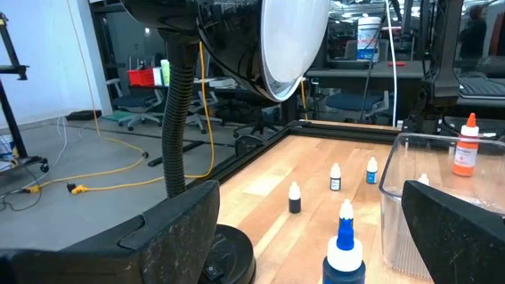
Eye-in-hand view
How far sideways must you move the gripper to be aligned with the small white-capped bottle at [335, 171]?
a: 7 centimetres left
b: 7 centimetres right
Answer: b: 7 centimetres right
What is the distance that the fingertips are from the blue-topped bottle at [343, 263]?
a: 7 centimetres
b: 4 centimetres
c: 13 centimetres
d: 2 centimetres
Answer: c: 13 centimetres
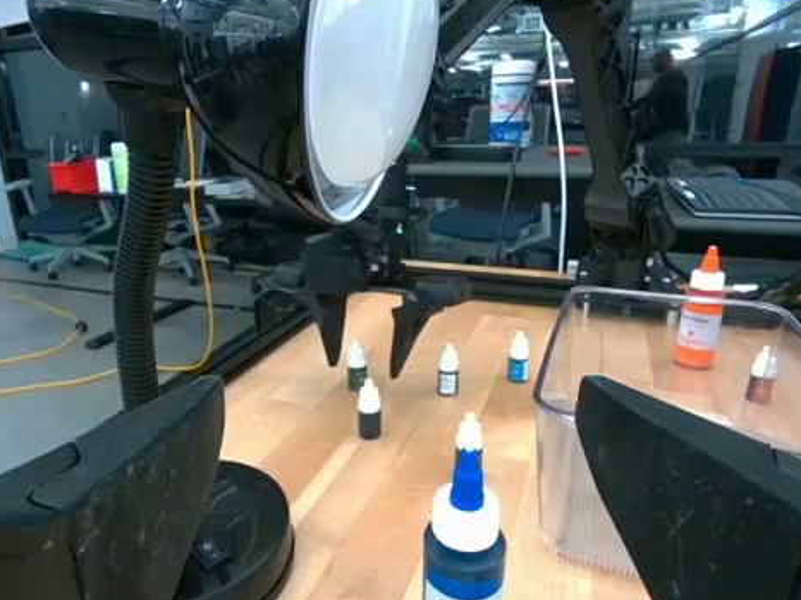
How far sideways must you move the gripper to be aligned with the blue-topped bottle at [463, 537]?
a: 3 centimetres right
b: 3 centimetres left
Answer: a: 3 centimetres right
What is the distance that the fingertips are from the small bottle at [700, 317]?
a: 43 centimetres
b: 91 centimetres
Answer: a: 43 centimetres
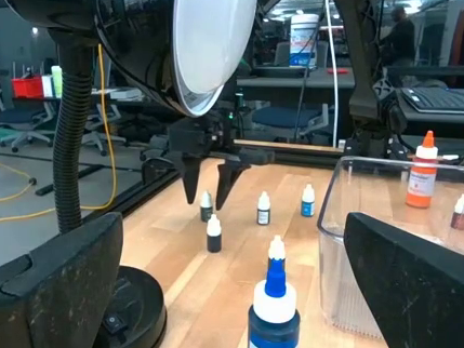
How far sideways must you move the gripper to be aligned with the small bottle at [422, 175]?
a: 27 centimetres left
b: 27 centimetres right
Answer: b: 27 centimetres right
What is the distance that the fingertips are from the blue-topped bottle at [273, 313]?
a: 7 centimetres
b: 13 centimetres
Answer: b: 13 centimetres
